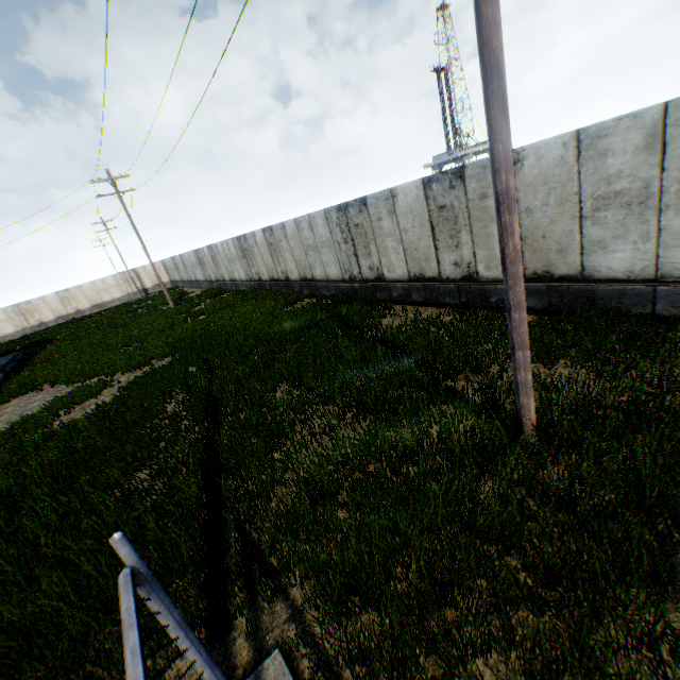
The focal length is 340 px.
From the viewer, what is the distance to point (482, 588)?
10.2 feet

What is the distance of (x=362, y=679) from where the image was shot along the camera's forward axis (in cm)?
280

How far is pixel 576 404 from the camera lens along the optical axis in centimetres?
471

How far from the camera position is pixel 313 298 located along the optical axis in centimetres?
1683

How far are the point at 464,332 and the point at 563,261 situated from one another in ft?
8.27

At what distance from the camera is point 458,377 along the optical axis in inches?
268

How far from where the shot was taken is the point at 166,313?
75.5 ft

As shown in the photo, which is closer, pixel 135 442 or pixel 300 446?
pixel 300 446

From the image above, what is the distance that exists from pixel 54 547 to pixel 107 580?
54.5 inches

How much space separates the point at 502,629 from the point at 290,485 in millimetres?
3207

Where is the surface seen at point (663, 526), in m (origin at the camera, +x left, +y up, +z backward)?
(-2.91, -1.68, -3.06)

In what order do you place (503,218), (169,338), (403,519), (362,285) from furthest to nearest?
(169,338) > (362,285) > (403,519) > (503,218)

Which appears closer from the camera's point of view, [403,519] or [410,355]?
[403,519]

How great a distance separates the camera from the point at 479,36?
3094mm

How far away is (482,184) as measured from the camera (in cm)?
802

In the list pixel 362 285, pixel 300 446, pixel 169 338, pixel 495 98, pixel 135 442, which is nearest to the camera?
pixel 495 98

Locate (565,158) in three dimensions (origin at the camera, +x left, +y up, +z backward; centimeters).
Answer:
(-437, 351, -658)

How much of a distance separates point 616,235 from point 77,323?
43.0 meters

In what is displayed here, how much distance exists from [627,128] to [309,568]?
8274 millimetres

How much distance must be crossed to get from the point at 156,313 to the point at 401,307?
65.6 feet

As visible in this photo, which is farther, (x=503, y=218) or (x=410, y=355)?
(x=410, y=355)

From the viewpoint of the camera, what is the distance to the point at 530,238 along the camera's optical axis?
771 cm

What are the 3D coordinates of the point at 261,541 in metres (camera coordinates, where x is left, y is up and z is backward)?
(0.99, -2.54, -4.30)
